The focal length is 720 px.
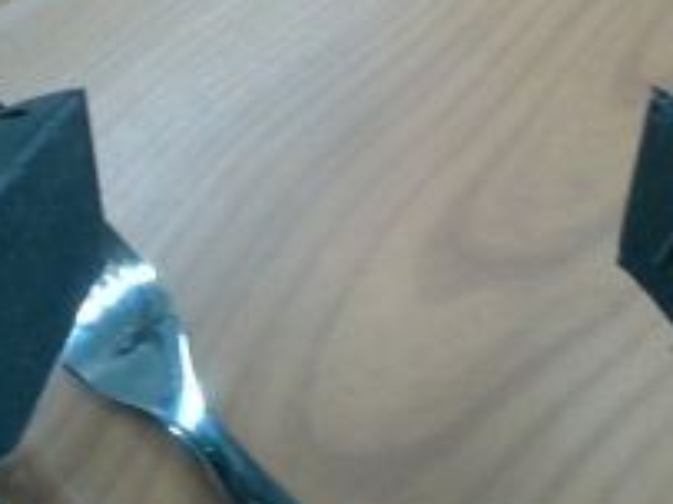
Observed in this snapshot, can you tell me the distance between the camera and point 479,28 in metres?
0.179

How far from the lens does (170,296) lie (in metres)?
0.147

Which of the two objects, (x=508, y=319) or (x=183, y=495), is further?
(x=508, y=319)

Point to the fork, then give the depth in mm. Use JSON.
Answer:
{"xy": [167, 382], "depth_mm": 142}

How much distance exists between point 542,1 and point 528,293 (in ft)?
0.255

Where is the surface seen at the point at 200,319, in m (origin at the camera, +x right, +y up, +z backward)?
(-0.028, -0.014, -0.147)

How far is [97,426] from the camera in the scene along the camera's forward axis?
13.8 cm

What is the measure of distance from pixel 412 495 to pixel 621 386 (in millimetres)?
56

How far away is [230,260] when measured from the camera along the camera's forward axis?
15.1 centimetres

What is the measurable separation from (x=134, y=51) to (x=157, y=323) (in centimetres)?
6.0

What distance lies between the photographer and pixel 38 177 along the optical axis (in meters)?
0.086

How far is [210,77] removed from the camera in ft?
0.520

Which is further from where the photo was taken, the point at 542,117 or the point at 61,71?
the point at 542,117

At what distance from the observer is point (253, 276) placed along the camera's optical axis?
0.498ft

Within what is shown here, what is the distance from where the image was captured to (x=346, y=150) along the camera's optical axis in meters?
0.163

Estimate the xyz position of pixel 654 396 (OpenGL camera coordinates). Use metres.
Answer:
(0.074, -0.033, -0.171)

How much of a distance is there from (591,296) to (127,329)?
0.346ft
